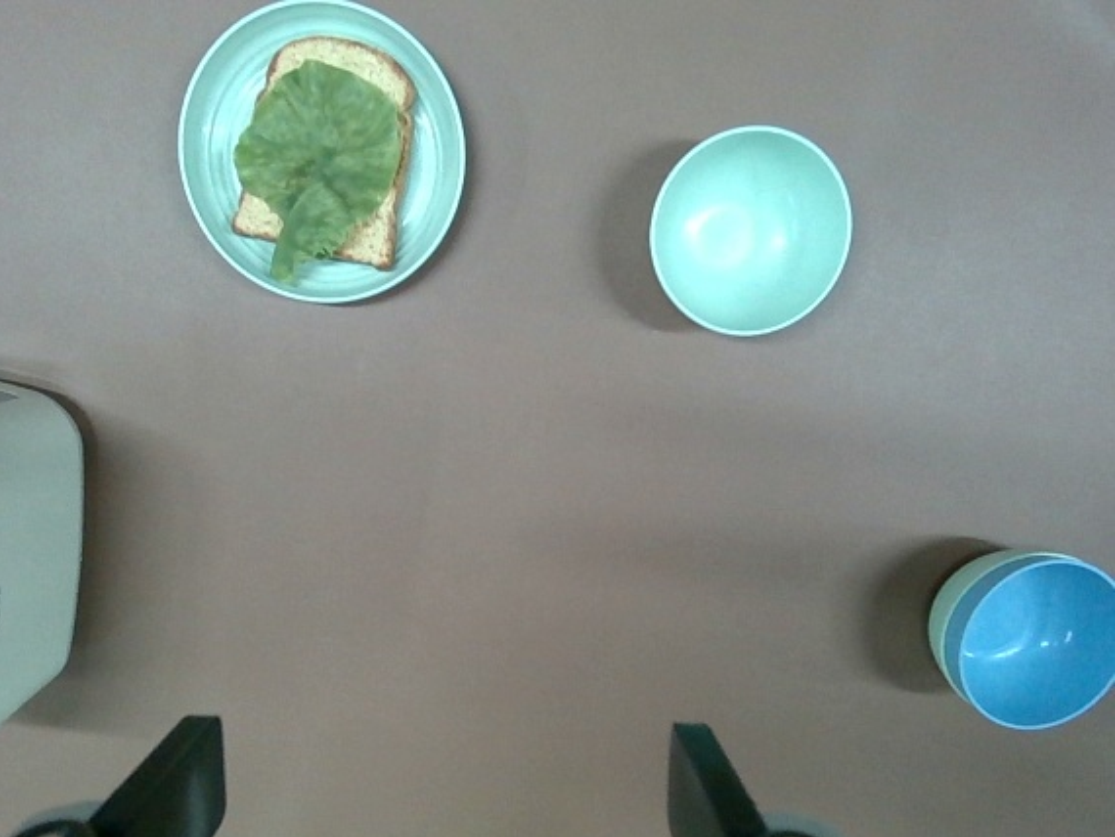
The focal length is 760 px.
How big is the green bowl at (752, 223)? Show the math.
Actual size ≈ 13.4 cm
Opposite edges: (676, 305), (826, 155)
Size in pixels = √((826 - 676)² + (305 - 155)²) = 212 px
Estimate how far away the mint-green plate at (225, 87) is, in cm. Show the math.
Actual size ≈ 19.8 cm
Opposite edges: (178, 151), (464, 151)
Size in pixels = 464 - 178 = 286 px
Distance = focal length · actual size / size in pixels = 760 · 19.8 / 286 = 52.6 cm
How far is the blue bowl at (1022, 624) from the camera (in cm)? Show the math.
Actual size ≈ 13.5 cm
Opposite edges: (1022, 552), (1022, 728)
Size in pixels = 728 - 552 = 176 px
Distance = focal length · actual size / size in pixels = 760 · 13.5 / 176 = 58.3 cm
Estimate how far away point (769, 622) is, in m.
0.625
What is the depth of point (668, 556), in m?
0.612
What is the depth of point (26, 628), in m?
0.536
